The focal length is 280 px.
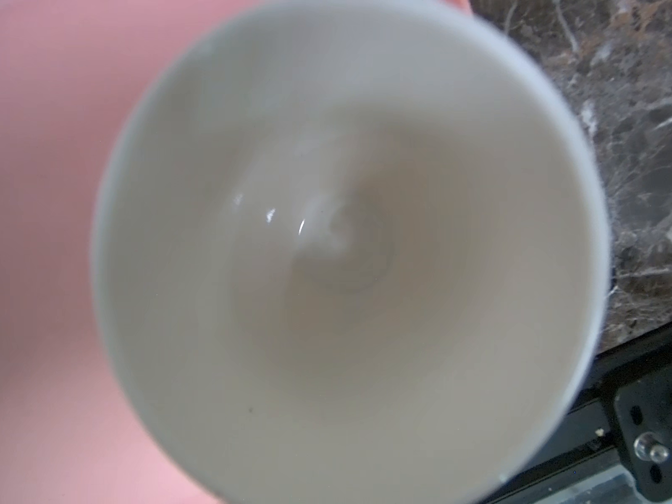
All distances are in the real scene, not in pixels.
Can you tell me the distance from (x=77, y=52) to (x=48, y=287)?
0.108 metres

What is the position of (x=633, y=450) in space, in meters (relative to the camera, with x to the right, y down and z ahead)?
(0.164, 0.102, 0.143)

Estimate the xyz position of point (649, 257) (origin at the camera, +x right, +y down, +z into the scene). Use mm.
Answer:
(176, 3, 146)

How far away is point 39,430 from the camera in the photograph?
0.158 meters

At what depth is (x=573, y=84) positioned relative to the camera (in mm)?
140

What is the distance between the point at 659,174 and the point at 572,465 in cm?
16.1

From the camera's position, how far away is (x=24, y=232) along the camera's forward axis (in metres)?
0.151

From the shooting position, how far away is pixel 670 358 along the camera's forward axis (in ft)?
0.465

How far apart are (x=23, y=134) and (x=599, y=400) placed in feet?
1.077

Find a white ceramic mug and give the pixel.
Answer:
[349, 261]

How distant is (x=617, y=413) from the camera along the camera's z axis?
143mm

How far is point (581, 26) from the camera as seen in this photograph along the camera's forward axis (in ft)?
0.451

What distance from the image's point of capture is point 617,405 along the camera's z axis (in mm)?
143

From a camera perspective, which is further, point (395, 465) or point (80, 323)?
point (80, 323)

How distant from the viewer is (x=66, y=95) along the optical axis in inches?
5.71

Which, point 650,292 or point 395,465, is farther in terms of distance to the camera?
point 650,292

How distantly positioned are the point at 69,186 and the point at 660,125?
30.6cm
